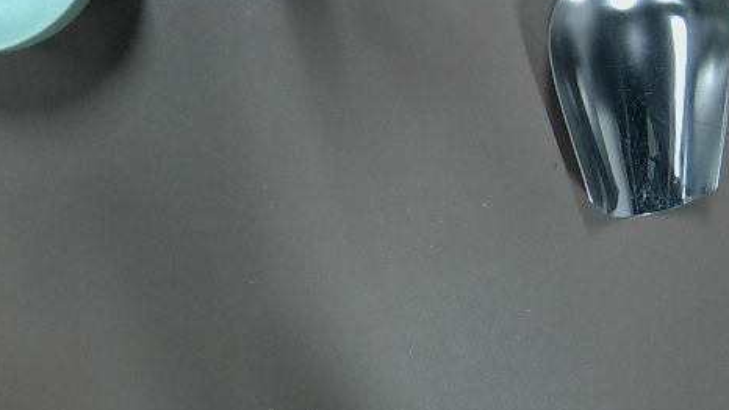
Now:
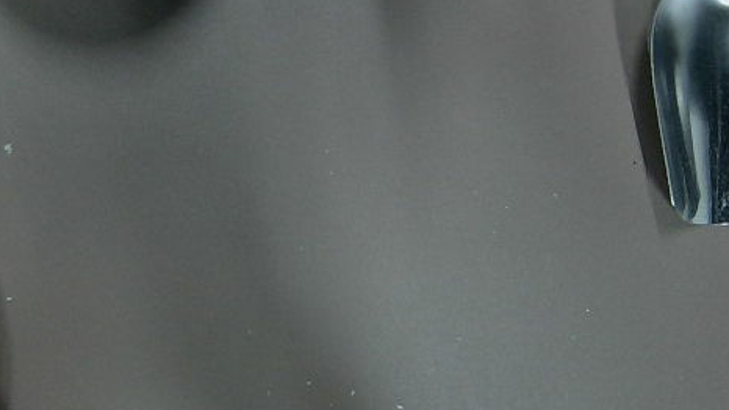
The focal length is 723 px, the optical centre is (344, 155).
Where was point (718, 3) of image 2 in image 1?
[612, 8]
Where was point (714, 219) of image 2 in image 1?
[635, 211]
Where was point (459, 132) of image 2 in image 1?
[387, 155]
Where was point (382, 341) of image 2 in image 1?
[338, 363]
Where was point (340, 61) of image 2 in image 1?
[268, 102]
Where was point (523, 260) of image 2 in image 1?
[462, 270]
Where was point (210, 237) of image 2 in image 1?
[164, 281]
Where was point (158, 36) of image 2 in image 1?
[95, 98]
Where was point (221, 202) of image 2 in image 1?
[171, 247]
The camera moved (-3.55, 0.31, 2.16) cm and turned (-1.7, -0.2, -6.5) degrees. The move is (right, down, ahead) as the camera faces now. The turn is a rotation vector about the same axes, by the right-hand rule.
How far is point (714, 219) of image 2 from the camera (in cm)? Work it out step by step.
Match in image 1: (635, 211)
Lens distortion: small
Corrected for the turn = (635, 211) rotated by (1.7, 0.2, 6.5) degrees = (630, 222)
Disparity in x = 630 - 714 = -84 px
Pixels from centre = 630 - 344 = 286 px
Depth = (focal length * move right - pixels from centre * move ahead) / disparity = (723 * (-3.55) - 286 * 2.16) / (-84) = (-2566.65 - 617.76) / (-84) = -3184.41 / (-84) = 37.9 cm
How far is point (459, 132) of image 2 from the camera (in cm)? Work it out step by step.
Match in image 1: (387, 155)
Lens distortion: small
Corrected for the turn = (387, 155) rotated by (1.7, 0.2, 6.5) degrees = (390, 139)
Disparity in x = 390 - 459 = -69 px
Pixels from centre = 390 - 344 = 46 px
Depth = (focal length * move right - pixels from centre * move ahead) / disparity = (723 * (-3.55) - 46 * 2.16) / (-69) = (-2566.65 - 99.36) / (-69) = -2666.01 / (-69) = 38.6 cm
